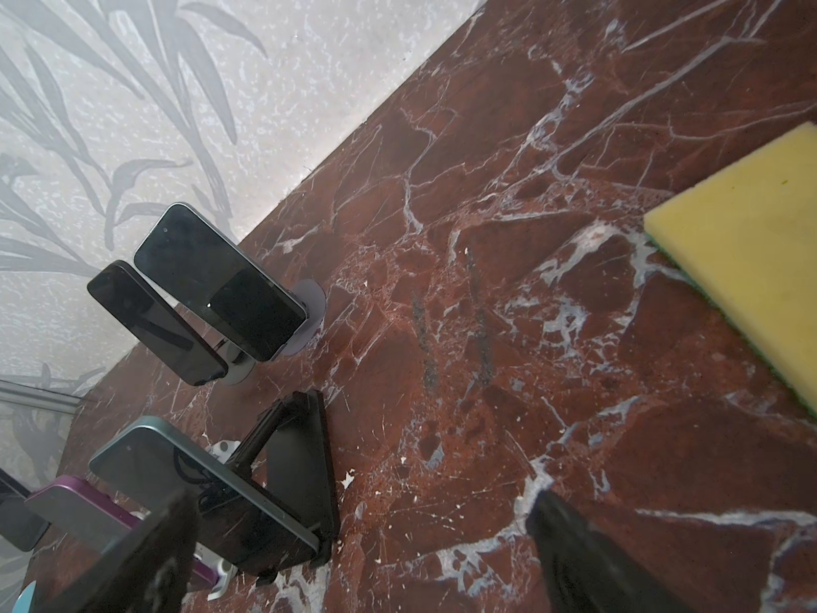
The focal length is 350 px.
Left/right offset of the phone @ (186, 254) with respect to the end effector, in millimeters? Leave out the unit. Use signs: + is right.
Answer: -145
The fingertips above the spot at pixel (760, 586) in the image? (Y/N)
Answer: Y.
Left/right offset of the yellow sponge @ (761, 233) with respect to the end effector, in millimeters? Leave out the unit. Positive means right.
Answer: 187
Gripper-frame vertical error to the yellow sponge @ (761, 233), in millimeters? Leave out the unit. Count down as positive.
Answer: -45
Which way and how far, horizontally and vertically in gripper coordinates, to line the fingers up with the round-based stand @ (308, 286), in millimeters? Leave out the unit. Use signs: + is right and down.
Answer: -54, 70
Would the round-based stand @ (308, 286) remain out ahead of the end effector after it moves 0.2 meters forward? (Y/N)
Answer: Y.
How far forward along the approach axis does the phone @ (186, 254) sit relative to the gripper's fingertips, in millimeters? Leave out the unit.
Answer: 225
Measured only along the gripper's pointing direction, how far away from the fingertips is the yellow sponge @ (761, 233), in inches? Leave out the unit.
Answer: 3.7
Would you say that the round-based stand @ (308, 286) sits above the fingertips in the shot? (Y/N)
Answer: Y.
